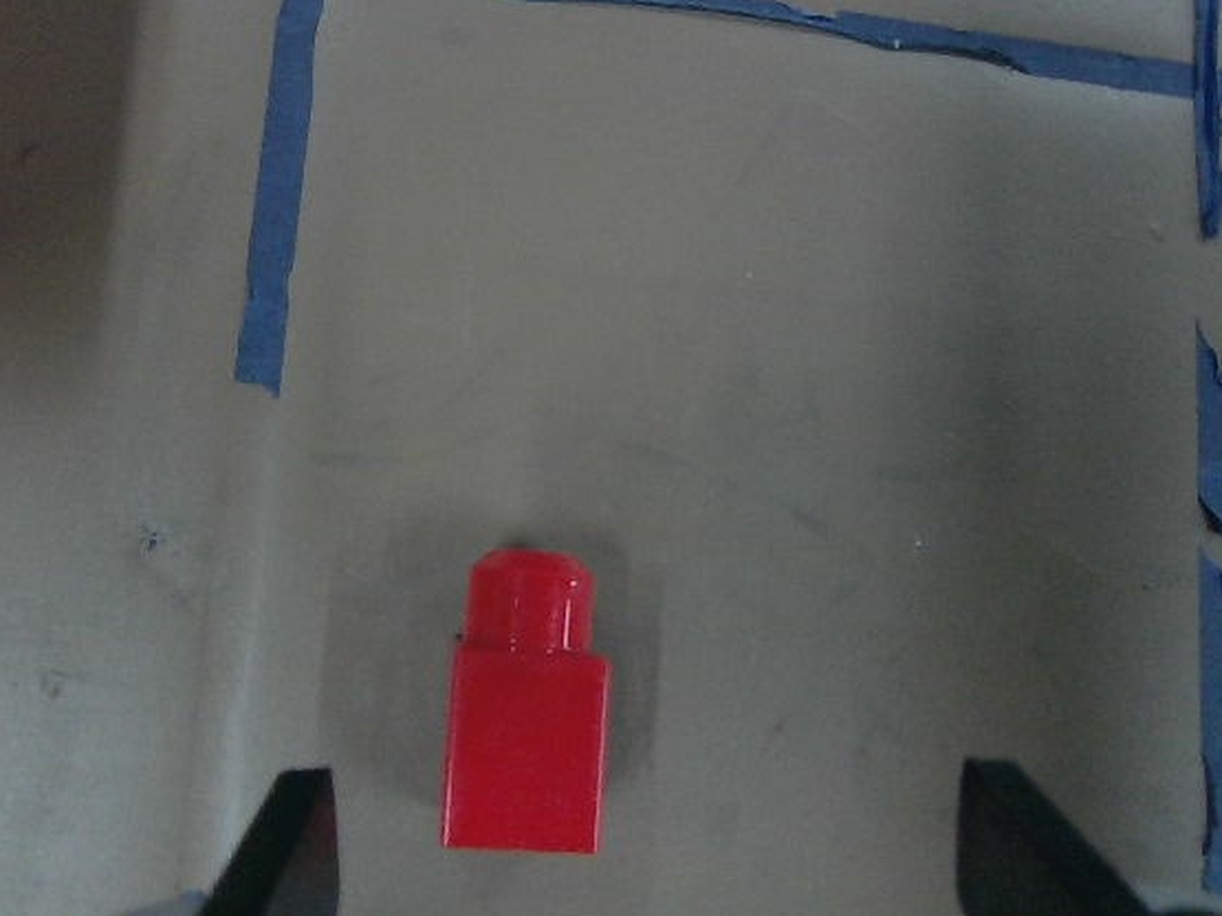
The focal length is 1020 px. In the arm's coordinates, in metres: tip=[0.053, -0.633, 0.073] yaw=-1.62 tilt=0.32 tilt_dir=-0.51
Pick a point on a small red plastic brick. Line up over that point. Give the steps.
Small red plastic brick: pixel (525, 760)
Spot straight below the gripper: (597, 750)
Gap right in the image ≈ -0.015 m
Gap up in the image ≈ -0.002 m
Image right, in the arm's axes = (cos(yaw), sin(yaw)) = (cos(-1.62), sin(-1.62)) = (-0.049, -0.999)
Image up, in the arm's axes = (-sin(yaw), cos(yaw)) = (0.999, -0.049)
Move = gap right · image right + gap up · image up = -0.015 · (-0.049, -0.999) + (-0.002) · (0.999, -0.049) = (-0.001, 0.015) m
Goal = tip + move = (0.053, -0.633) + (-0.001, 0.015) = (0.052, -0.618) m
Length of the move = √((-0.001)² + 0.015²) = 0.015 m
Lined up already (within 0.02 m)? 0.015 < 0.02, so yes
